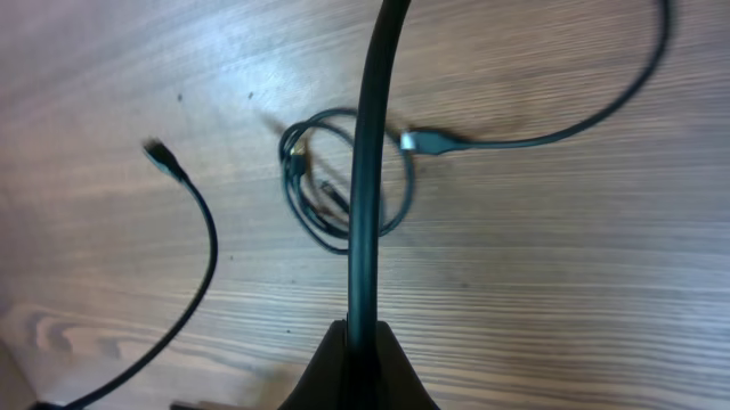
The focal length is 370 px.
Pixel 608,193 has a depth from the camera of 27.3 cm.
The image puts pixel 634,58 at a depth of 24.0 cm.
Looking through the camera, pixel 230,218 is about 40.1 cm away.
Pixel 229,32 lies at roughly 32.5 cm from the camera.
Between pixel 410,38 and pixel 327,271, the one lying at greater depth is pixel 327,271.
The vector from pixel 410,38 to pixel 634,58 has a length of 15.1 cm.
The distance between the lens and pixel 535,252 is 30.7 cm.
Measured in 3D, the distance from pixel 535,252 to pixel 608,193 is 7.1 cm.
